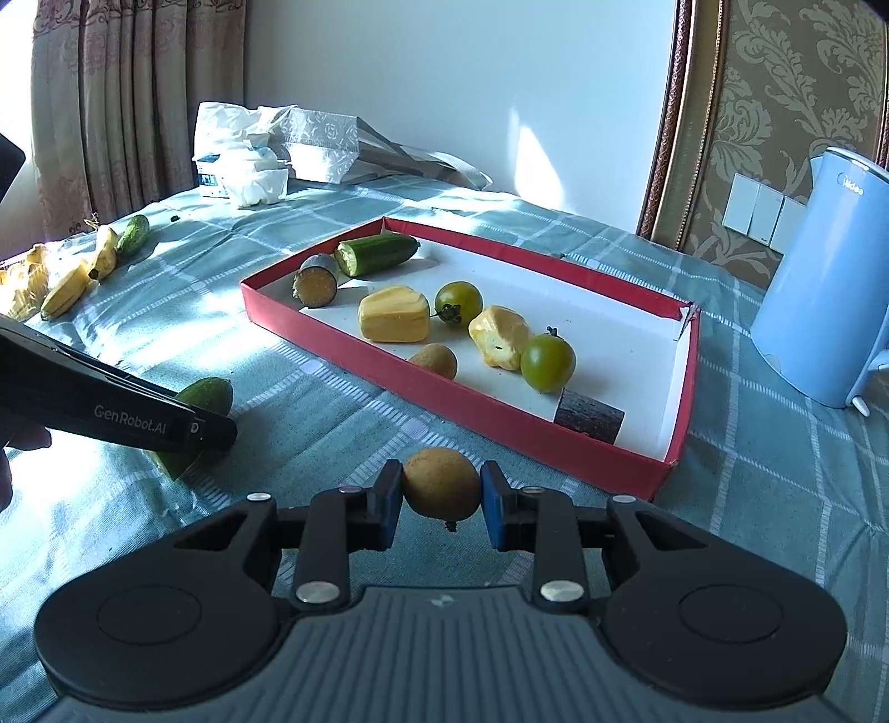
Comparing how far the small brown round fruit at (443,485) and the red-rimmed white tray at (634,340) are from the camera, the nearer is the small brown round fruit.
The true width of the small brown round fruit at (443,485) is 2.8 cm.
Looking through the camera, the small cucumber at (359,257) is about 35.4 cm away.
